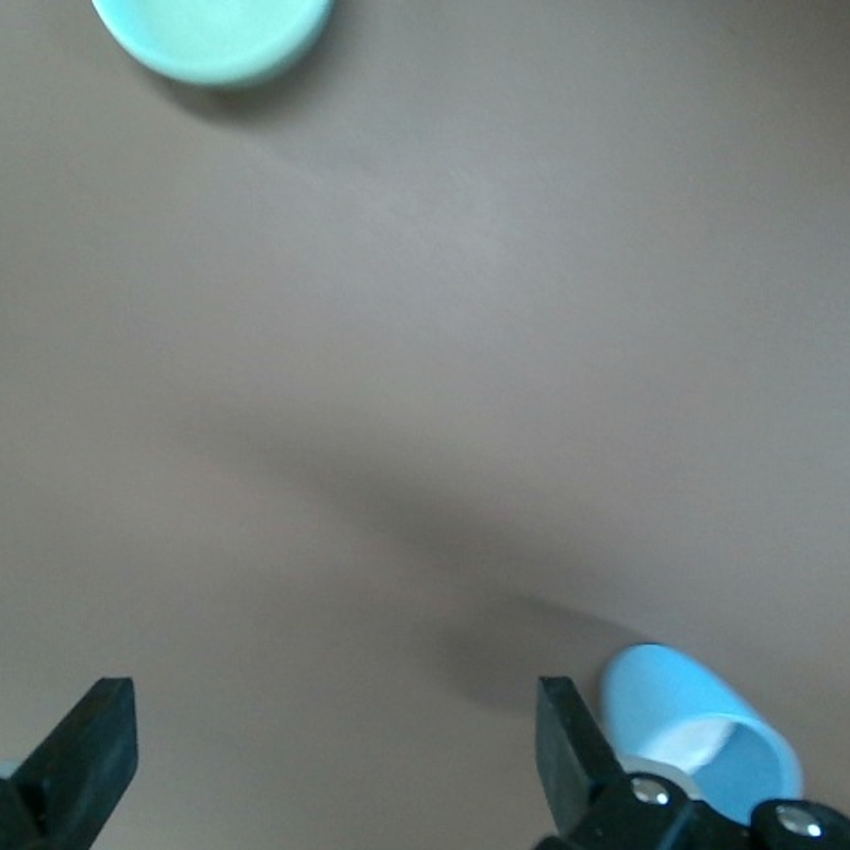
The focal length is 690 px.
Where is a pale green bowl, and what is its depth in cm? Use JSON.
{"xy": [204, 43], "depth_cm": 38.9}
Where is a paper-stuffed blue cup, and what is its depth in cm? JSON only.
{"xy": [672, 712], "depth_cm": 34.7}
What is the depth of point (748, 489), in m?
0.414
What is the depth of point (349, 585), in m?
0.444
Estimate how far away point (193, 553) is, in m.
0.449
